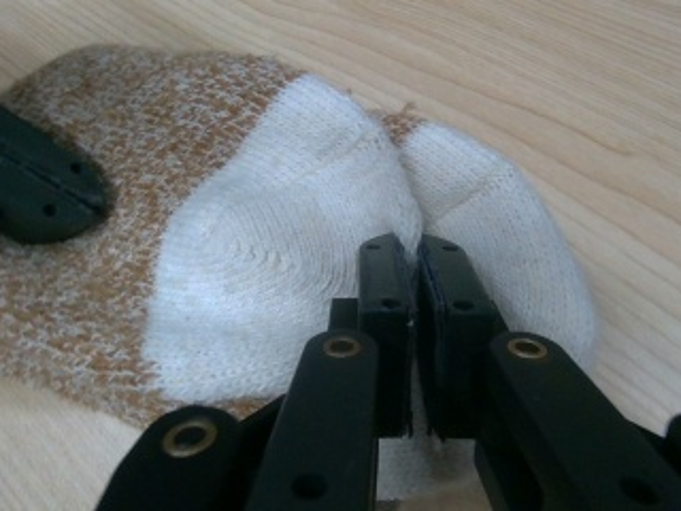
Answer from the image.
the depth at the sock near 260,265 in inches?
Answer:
4.4 inches
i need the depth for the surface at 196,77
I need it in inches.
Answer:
5.5 inches
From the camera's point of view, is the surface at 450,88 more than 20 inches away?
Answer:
No
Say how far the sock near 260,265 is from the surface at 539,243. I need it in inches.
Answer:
2.6 inches
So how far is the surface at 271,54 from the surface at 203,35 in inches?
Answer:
1.4 inches
